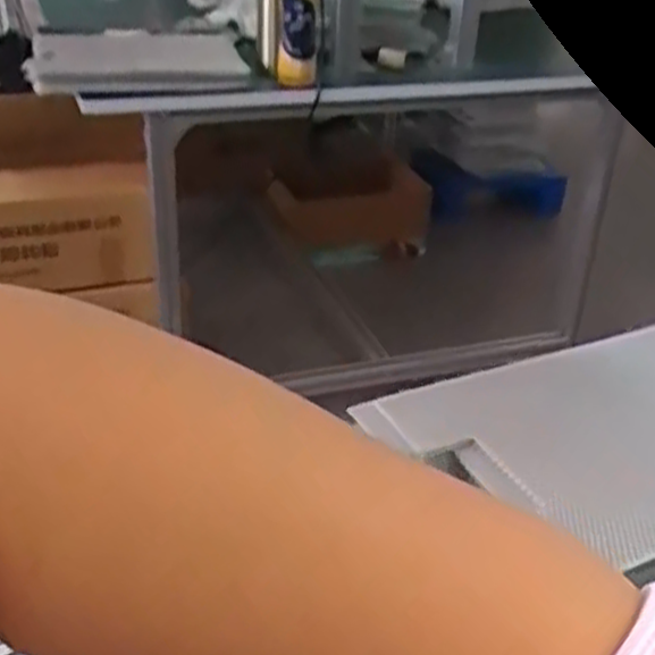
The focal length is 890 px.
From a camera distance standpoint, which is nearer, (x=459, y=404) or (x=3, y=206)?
(x=459, y=404)

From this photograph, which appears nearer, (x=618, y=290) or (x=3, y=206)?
(x=3, y=206)

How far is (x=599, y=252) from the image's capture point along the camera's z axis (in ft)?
6.265

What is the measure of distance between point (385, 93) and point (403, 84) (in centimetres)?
6.3

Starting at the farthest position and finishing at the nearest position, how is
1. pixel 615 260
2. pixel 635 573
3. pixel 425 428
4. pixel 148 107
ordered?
pixel 615 260
pixel 148 107
pixel 425 428
pixel 635 573

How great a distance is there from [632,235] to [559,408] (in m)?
1.388

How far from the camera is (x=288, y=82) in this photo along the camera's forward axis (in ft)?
5.169

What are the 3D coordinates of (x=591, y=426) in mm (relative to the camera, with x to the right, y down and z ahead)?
(184, 69, 616)

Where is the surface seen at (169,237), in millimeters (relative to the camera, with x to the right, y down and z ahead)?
(-285, -162, 1615)

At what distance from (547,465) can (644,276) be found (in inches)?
57.48

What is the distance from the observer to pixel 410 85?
5.661 ft

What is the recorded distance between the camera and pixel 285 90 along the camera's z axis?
5.176 feet

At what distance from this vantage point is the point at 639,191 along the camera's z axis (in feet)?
6.154

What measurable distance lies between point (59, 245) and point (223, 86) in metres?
0.409

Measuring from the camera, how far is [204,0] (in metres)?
2.150

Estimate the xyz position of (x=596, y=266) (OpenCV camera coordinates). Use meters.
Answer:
(0.579, -0.131, 1.918)

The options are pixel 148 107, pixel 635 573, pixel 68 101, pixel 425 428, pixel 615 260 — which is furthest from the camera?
pixel 615 260

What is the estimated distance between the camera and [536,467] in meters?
0.582

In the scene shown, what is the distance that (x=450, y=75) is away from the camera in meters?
1.712

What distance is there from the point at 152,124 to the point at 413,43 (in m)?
0.551

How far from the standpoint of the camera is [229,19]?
6.703 ft

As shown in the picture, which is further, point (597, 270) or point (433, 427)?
point (597, 270)

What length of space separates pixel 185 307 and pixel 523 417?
1.216 meters
